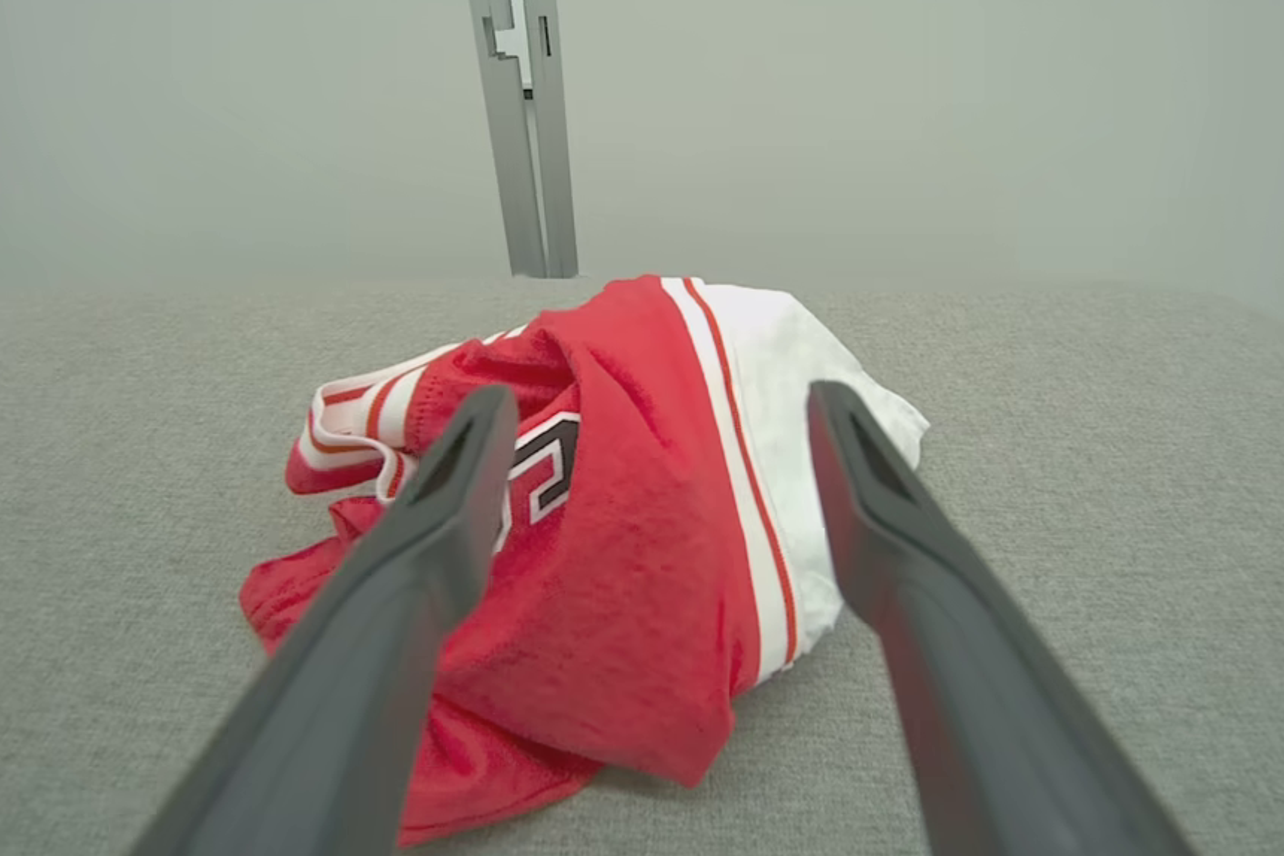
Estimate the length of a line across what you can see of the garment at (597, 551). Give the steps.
Real size ~ 12.9 cm
Edges: (519, 327), (677, 780)
Size in pixels = sqrt((677 - 519)**2 + (780 - 327)**2) = 480 px
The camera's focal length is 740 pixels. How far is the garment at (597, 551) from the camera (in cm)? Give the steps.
Distance = focal length * real size / size in pixels = 740 * 12.9 / 480 = 19.9 cm
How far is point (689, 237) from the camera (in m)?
0.789
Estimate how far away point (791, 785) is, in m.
0.199
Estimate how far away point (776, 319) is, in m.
0.281
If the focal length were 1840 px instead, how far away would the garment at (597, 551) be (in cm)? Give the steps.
Distance = focal length * real size / size in pixels = 1840 * 12.9 / 480 = 49.5 cm
